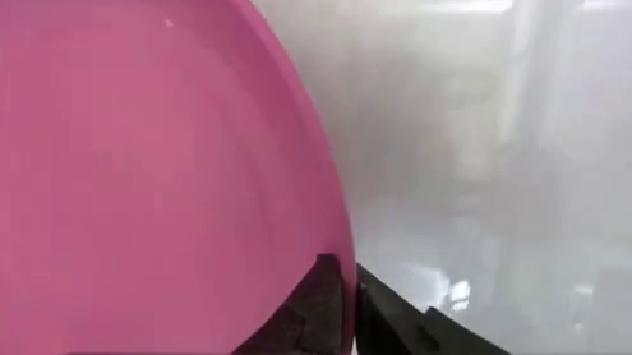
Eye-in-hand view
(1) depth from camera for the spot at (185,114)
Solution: It's roughly 12.4cm from the lens.
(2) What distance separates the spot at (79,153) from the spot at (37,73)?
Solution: Estimated: 2.9cm.
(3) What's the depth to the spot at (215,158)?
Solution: It's roughly 12.5cm from the lens.
